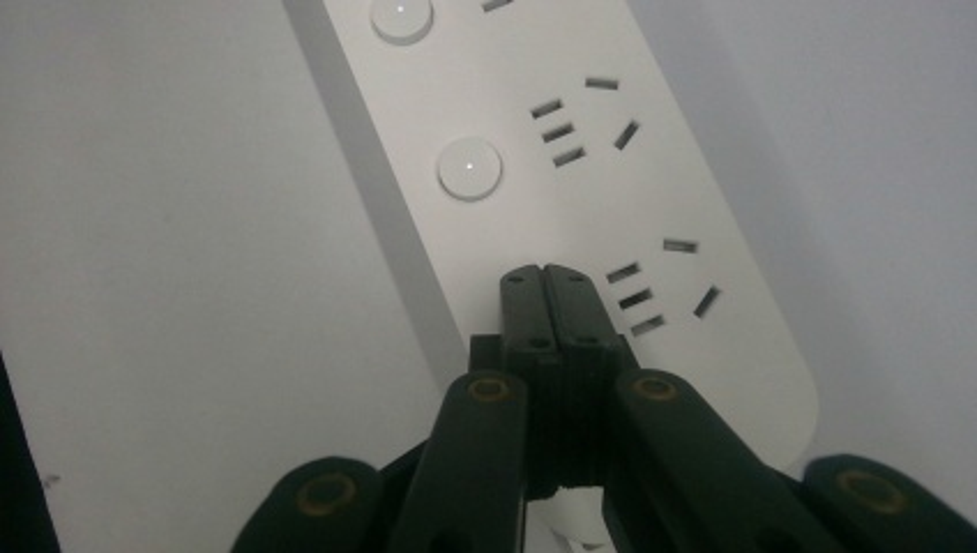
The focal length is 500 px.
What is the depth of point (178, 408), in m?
0.142
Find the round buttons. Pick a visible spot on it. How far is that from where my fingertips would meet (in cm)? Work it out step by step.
Where the fingertips would meet: pixel (527, 305), depth ≈ 11.2 cm
Round buttons: pixel (468, 167), depth ≈ 11.5 cm
Forward = object depth - fingertip depth = 11.5 - 11.2 = 0.3 cm
Right of the fingertips ≈ -1.3 cm
Down from the fingertips ≈ -3.2 cm
Straight-line distance = √(forward² + right² + down²) = √(0.3² + (-1.3)² + (-3.2)²) = 3.5 cm
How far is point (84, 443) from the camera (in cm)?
14.2
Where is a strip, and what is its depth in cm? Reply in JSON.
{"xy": [577, 148], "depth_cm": 11.6}
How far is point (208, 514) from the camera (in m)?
0.138
